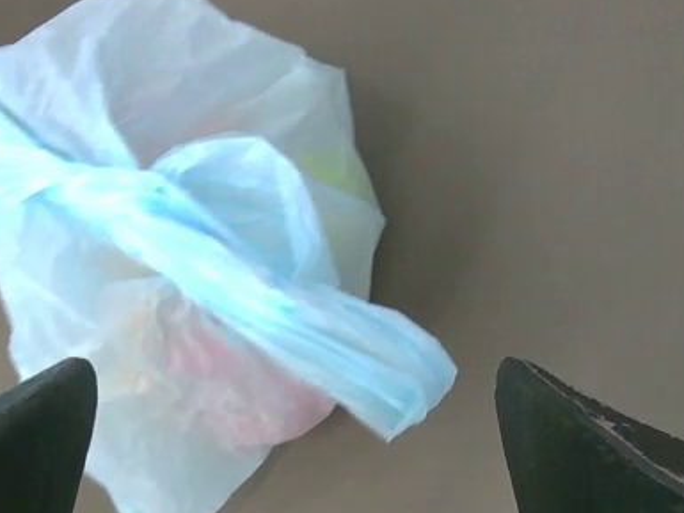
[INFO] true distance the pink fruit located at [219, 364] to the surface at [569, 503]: 18 cm
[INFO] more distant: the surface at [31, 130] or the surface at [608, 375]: the surface at [608, 375]
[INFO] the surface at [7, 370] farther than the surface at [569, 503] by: 35 cm
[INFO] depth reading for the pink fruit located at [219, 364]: 27 cm
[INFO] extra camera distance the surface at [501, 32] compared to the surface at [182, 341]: 18 cm
